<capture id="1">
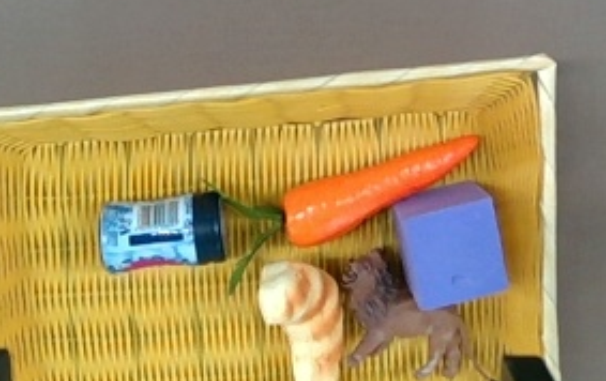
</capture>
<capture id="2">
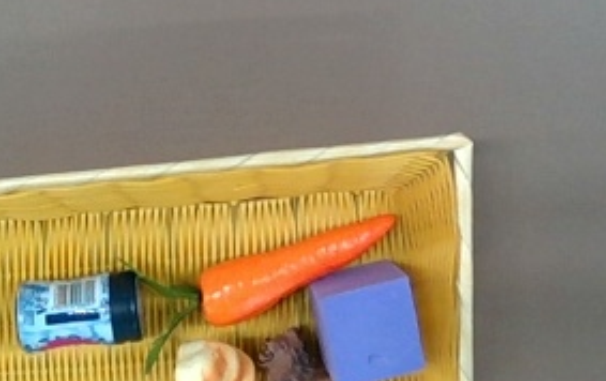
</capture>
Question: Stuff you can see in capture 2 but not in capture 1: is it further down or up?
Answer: Up

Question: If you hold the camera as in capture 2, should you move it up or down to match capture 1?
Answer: Down

